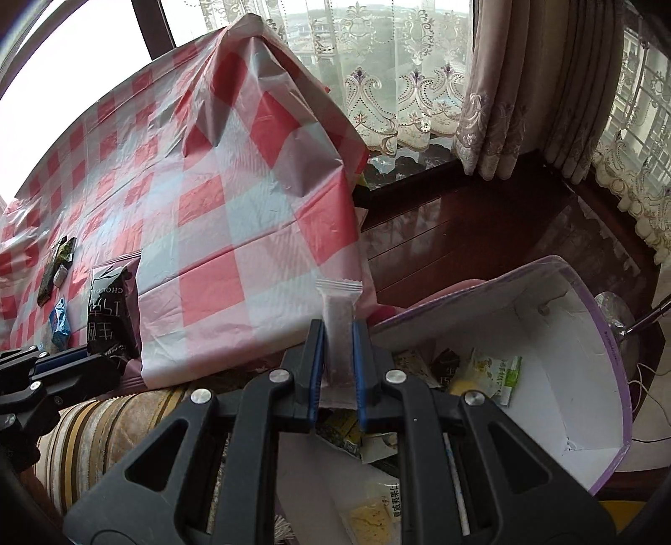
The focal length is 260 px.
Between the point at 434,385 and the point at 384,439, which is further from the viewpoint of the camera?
the point at 434,385

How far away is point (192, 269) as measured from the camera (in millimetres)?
192

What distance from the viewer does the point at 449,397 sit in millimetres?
71

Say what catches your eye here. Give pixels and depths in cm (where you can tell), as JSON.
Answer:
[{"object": "counter", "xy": [210, 210], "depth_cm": 22.6}, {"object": "slim clear-and-white snack bar", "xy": [339, 323]}]

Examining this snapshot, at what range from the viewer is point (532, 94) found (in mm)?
576

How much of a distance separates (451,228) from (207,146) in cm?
91.2

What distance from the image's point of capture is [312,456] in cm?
20.6

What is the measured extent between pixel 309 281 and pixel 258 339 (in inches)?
2.03

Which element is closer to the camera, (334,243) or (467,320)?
(334,243)

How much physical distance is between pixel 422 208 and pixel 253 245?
0.939m

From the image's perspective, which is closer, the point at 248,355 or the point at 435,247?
the point at 248,355

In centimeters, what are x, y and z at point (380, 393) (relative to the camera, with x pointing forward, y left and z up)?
(7.6, -1.3, -4.3)

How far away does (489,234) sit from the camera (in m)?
0.926

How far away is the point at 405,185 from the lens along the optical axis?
1000 millimetres

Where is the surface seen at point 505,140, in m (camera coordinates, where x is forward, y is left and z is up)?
(0.767, -0.642, 0.465)

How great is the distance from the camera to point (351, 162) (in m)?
0.398

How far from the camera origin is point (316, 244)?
182mm

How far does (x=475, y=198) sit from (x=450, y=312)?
3.326 ft
